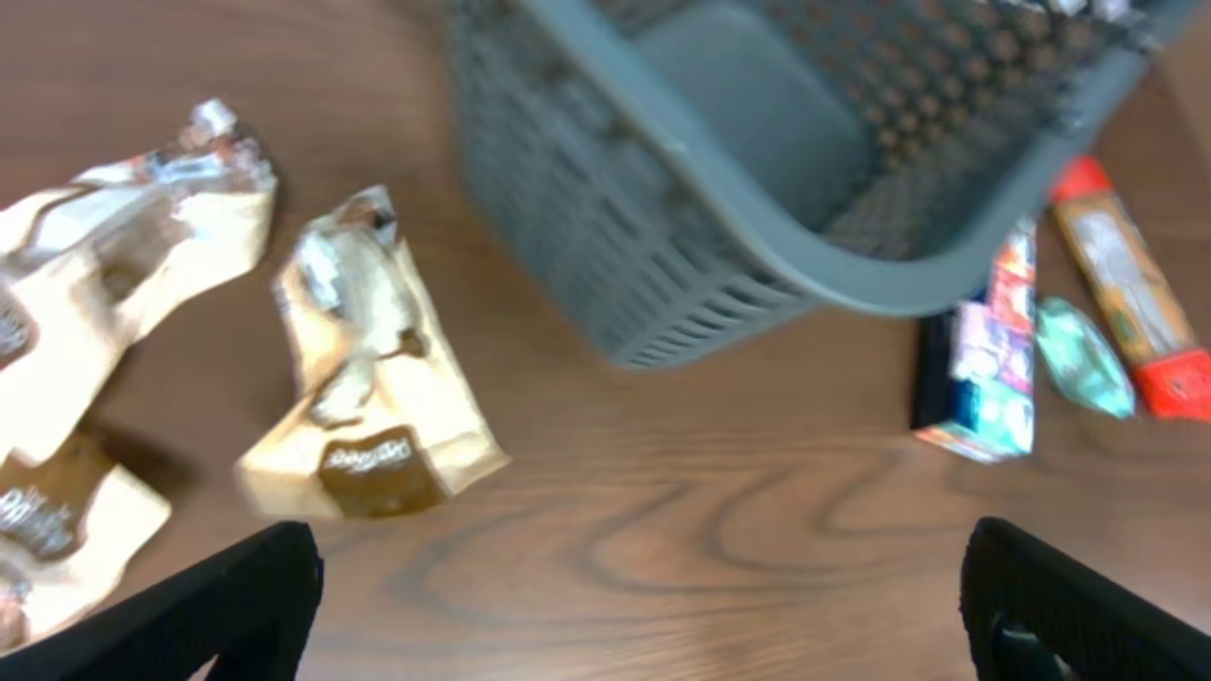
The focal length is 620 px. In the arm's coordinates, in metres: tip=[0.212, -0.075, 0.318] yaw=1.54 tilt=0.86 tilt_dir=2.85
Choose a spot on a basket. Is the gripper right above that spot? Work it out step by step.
Basket: at (636, 101)
Spot straight below the gripper: (456, 567)
Gap right in the picture ≈ 0.025 m
Gap up in the picture ≈ 0.141 m
Picture right, in the arm's axes = (cos(yaw), sin(yaw)) = (cos(1.54), sin(1.54)) = (0.031, 1.000)
Picture up, in the arm's axes = (-sin(yaw), cos(yaw)) = (-1.000, 0.031)
Move = gap right * picture right + gap up * picture up = 0.025 * (0.031, 1.000) + 0.141 * (-1.000, 0.031) = (-0.140, 0.029) m
New position = tip + move = (0.212, -0.075) + (-0.140, 0.029) = (0.072, -0.046) m
Distance to move = sqrt((-0.140)^2 + 0.029^2) = 0.143 m
Lined up (within 0.02 m)? 0.143 >= 0.02, so no
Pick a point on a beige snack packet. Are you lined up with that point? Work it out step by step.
Beige snack packet: at (381, 445)
Spot straight below the gripper: (456, 567)
Gap right in the picture ≈ -0.054 m
Gap up in the picture ≈ 0.071 m
Picture right, in the arm's axes = (cos(yaw), sin(yaw)) = (cos(1.54), sin(1.54)) = (0.031, 1.000)
Picture up, in the arm's axes = (-sin(yaw), cos(yaw)) = (-1.000, 0.031)
Move = gap right * picture right + gap up * picture up = -0.054 * (0.031, 1.000) + 0.071 * (-1.000, 0.031) = (-0.073, -0.052) m
New position = tip + move = (0.212, -0.075) + (-0.073, -0.052) = (0.139, -0.127) m
Distance to move = sqrt((-0.073)^2 + (-0.052)^2) = 0.090 m
Lined up (within 0.02 m)? 0.090 >= 0.02, so no
